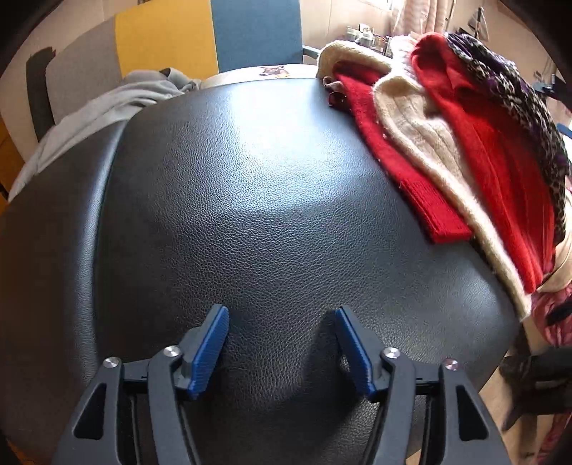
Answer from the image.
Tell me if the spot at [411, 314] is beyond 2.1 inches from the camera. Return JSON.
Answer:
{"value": true}
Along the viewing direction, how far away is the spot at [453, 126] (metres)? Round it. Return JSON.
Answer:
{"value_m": 0.15}
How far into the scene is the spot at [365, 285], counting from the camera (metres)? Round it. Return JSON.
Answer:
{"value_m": 0.12}
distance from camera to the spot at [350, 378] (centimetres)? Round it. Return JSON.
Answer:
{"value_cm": 10}
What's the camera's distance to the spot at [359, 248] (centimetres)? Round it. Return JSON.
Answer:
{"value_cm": 13}
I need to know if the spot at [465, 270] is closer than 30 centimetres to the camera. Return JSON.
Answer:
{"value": true}
